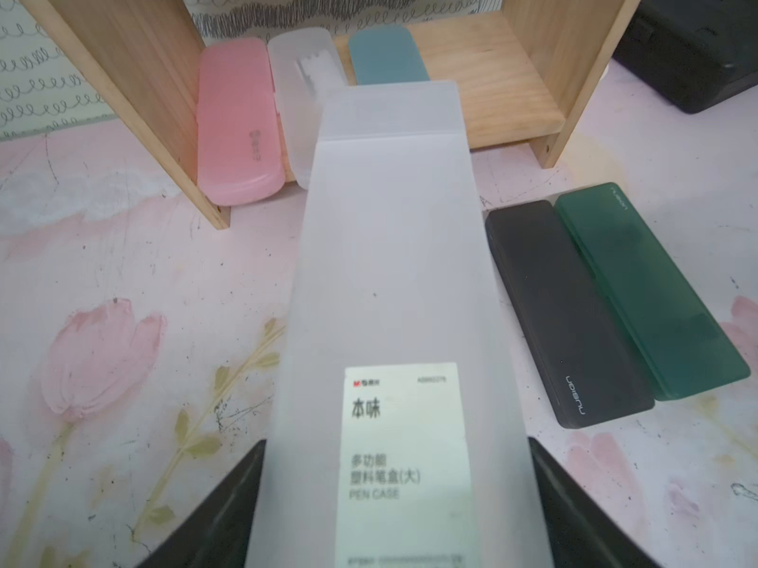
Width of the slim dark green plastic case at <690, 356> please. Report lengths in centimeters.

7.3 cm

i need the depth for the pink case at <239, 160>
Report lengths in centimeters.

28.9 cm

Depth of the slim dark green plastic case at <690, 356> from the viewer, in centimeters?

25.8 cm

